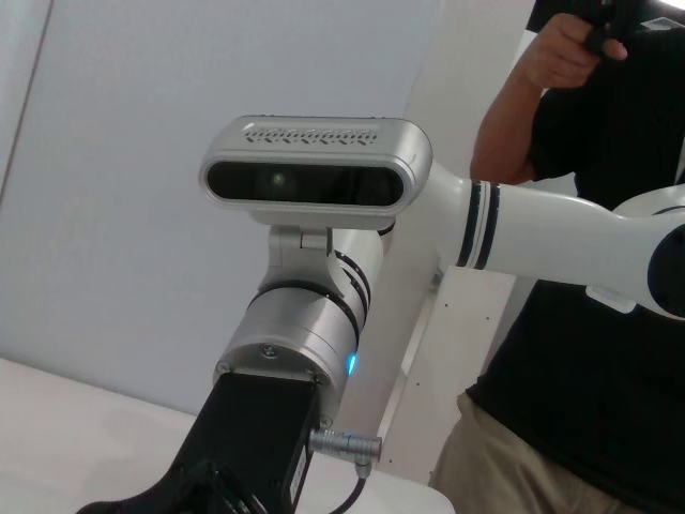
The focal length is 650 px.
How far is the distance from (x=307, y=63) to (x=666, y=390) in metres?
0.548

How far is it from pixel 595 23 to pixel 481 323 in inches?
45.06

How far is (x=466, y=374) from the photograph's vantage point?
1.736 meters

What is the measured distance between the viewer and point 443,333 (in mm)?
1720

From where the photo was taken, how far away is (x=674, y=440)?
76.0 cm

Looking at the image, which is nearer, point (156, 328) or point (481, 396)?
point (156, 328)

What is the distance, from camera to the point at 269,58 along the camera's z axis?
0.695m

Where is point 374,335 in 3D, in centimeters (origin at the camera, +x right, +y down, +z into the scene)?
(10.2, 19.9, 171.5)

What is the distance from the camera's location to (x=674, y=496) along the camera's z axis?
2.521 ft

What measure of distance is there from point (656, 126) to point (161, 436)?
641 millimetres

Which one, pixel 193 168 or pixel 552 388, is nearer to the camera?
pixel 193 168

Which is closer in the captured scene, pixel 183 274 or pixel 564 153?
pixel 183 274

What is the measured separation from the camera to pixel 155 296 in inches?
28.47

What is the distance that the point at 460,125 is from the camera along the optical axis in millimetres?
1731

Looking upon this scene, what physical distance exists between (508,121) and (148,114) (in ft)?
1.428

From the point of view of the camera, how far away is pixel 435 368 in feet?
5.670

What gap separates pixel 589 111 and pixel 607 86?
3.5cm

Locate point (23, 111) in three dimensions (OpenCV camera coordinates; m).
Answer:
(-0.335, -0.159, 0.706)

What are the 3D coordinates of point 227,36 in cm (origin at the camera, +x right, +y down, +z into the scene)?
(-11.4, -23.6, 69.3)

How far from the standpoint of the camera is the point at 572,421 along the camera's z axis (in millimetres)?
819

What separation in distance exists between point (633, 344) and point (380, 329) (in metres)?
0.974
